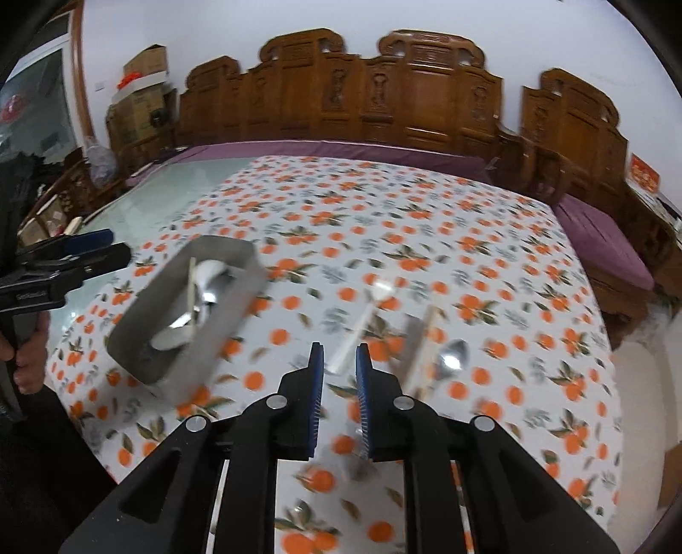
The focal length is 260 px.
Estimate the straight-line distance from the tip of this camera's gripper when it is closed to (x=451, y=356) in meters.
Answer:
0.169

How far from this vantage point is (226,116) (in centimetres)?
131.9

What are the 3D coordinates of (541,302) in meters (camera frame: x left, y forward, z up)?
(-0.286, 0.292, -0.022)

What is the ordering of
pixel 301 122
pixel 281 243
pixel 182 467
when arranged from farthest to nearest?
pixel 301 122
pixel 281 243
pixel 182 467

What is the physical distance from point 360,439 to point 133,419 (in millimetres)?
246

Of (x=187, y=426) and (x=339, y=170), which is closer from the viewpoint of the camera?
(x=187, y=426)

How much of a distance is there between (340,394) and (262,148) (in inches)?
50.91

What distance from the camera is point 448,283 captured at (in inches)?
12.71

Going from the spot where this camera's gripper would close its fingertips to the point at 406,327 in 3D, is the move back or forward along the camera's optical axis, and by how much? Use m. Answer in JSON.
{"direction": "forward", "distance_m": 0.149}

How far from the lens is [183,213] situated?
0.497m

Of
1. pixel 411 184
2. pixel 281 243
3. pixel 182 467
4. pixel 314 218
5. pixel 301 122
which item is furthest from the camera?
pixel 301 122

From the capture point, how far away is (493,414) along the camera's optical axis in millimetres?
201

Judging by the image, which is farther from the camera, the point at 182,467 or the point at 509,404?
the point at 509,404

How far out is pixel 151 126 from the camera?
126.5 cm

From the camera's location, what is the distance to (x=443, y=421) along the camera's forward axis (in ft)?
0.236

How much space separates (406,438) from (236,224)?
45.4 centimetres

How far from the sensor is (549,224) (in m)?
0.442

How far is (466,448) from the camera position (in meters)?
0.062

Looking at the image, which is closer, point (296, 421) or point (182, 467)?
point (182, 467)

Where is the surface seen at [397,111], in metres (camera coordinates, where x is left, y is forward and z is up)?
(-0.276, 1.029, 0.839)

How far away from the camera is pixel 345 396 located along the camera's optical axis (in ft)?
0.749

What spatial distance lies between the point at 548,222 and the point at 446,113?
0.832 metres

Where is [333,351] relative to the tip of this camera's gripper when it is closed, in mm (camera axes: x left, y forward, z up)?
(7, 133, -28)

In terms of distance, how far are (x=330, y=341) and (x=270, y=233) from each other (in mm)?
228

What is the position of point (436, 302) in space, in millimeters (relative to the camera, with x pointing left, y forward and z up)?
(-116, 302, -18)

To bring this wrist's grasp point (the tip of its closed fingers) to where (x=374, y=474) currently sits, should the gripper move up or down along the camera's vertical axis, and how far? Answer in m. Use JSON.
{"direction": "down", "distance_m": 0.118}

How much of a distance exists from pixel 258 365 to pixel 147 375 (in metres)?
0.144
